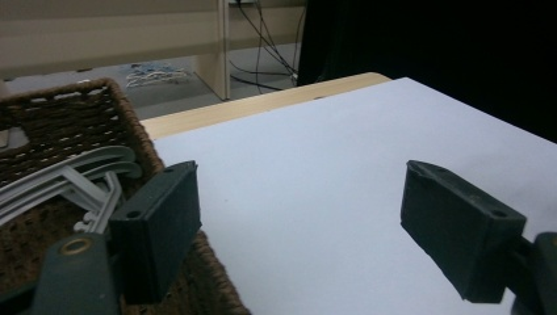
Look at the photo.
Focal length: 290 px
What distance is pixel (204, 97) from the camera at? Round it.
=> 2.0 m
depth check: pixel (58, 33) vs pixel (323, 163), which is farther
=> pixel (58, 33)
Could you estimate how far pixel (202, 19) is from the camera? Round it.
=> 1.6 m
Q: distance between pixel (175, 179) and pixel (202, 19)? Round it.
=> 1.7 m
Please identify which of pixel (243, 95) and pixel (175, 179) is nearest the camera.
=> pixel (175, 179)
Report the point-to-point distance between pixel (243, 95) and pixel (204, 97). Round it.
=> 0.3 m
